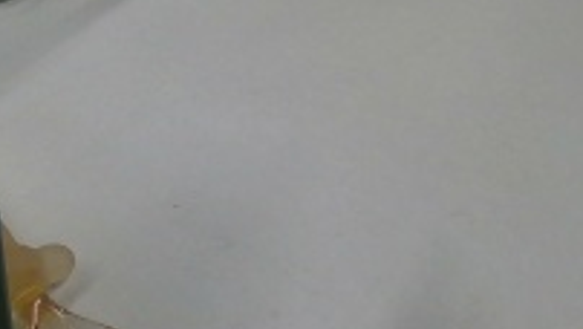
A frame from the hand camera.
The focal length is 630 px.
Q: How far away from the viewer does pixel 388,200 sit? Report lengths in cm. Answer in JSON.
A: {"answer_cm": 17.8}
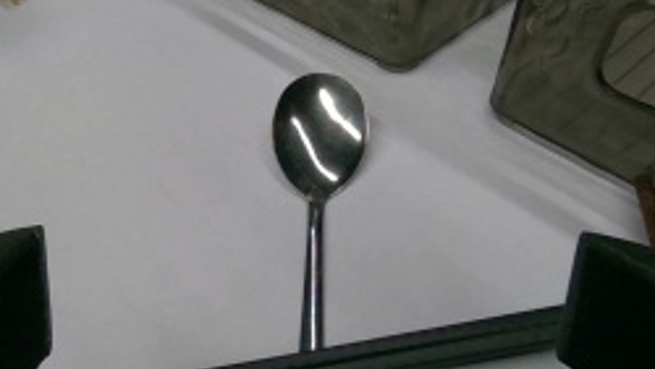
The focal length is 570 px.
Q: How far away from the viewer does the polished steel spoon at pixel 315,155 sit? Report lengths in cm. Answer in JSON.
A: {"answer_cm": 21.2}
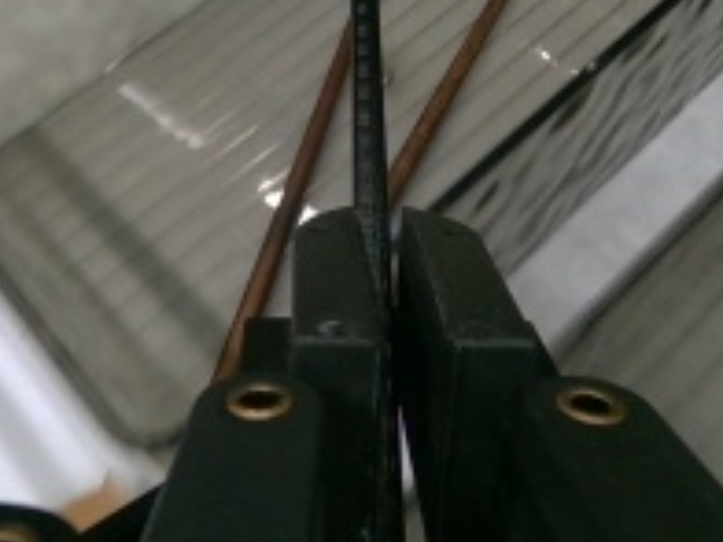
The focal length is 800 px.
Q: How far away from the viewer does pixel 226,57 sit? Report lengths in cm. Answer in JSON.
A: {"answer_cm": 26.9}
